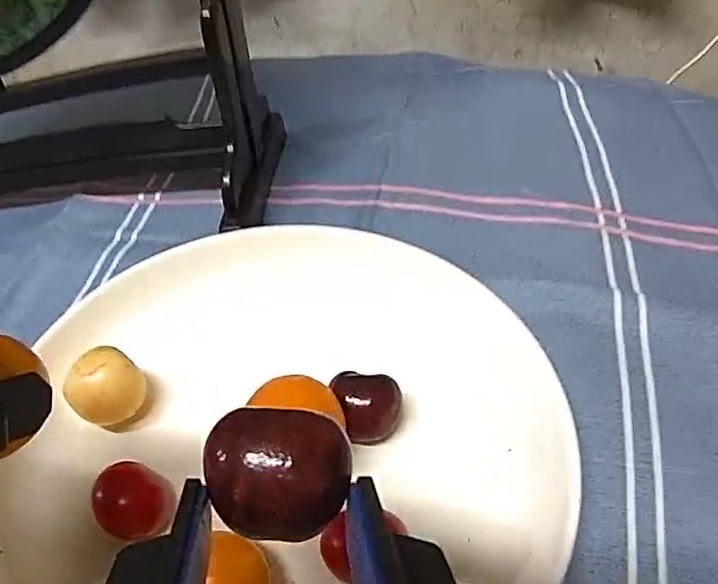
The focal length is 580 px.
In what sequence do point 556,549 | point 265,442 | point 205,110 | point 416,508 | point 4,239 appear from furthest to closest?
point 205,110 > point 4,239 > point 416,508 > point 556,549 > point 265,442

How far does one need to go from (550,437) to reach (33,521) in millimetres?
223

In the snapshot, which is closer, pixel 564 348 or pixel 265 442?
pixel 265 442

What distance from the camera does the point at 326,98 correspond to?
0.451 m

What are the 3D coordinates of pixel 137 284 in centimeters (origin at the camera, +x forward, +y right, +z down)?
(28.7, -11.6, -0.5)

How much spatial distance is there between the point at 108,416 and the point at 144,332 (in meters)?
0.058

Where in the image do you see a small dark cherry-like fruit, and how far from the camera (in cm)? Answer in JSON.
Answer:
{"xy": [366, 406], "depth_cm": 23.2}

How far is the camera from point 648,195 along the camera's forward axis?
329mm

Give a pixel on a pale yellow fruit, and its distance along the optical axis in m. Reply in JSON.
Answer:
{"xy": [103, 386], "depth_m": 0.235}

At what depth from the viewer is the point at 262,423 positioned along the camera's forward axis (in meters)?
0.122

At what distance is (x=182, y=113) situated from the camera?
47.1 cm

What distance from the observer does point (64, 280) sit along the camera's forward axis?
339 mm

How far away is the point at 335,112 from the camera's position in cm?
43.2

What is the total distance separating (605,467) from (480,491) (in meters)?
0.057

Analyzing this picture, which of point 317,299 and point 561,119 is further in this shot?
point 561,119

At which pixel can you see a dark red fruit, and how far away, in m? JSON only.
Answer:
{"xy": [277, 473], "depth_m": 0.115}

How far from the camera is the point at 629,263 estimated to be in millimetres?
291

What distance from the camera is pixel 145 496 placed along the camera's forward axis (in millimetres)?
203

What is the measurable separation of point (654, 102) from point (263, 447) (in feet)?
1.453

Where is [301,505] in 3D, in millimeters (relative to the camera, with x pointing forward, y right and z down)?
(115, -12, 45)
